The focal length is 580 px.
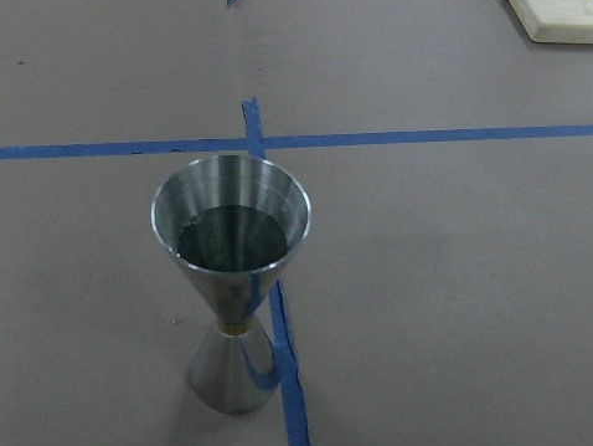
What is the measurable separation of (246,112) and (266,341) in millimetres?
173

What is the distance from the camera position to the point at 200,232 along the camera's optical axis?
196 mm

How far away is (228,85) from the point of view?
393mm

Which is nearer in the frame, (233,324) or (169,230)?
(169,230)

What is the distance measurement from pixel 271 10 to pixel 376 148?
15.8 centimetres

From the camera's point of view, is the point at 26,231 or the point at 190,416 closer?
the point at 190,416

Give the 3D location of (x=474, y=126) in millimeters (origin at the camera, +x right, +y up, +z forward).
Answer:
(120, 65, 387)

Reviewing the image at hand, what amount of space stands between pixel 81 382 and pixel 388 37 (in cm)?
32.4

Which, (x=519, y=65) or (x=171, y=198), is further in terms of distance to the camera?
(x=519, y=65)

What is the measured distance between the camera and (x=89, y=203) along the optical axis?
0.32m

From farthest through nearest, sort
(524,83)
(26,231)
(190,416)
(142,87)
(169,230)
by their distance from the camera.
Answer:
(524,83), (142,87), (26,231), (190,416), (169,230)

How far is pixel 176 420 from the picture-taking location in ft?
0.83

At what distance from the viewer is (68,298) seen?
285 mm

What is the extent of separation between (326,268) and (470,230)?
9.1cm

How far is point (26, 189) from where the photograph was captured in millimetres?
325

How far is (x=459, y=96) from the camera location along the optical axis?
0.41 m

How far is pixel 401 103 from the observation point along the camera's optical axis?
39.6cm

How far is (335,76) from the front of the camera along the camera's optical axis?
408mm

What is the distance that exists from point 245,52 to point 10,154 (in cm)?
16.8

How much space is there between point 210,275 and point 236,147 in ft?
0.63

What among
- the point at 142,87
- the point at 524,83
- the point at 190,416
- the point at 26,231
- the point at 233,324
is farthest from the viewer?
the point at 524,83

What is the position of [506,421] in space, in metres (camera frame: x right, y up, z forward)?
(0.098, -0.093, 0.262)

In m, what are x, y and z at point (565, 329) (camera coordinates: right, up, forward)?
(0.141, -0.056, 0.294)
